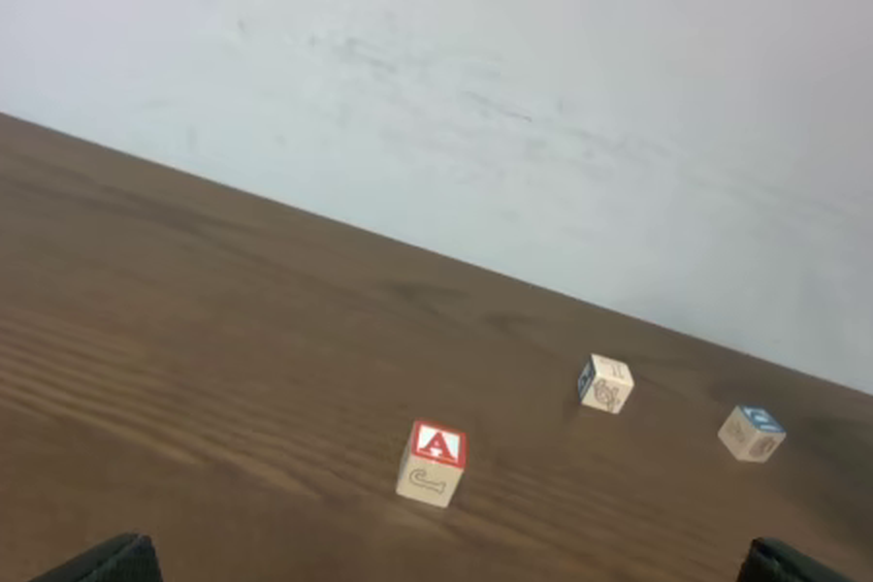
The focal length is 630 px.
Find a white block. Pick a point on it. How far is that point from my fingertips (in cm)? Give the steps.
Where the fingertips would meet: pixel (437, 570), depth ≈ 9.5 cm
White block: pixel (751, 433), depth ≈ 46.4 cm
Ahead = object depth − fingertip depth = 46.4 − 9.5 = 36.9 cm
Right of the fingertips ≈ 22.8 cm
Down from the fingertips ≈ 3.0 cm
Distance = √(ahead² + right² + down²) = √(36.9² + 22.8² + 3.0²) = 43.5 cm
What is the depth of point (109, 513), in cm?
27.6
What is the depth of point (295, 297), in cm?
47.0
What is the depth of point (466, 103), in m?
0.581
